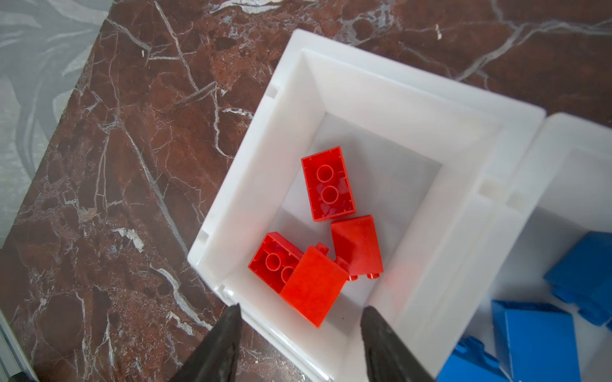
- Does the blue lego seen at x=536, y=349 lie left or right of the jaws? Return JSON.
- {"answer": "right"}
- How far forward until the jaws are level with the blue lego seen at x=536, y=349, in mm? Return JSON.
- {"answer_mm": 12}
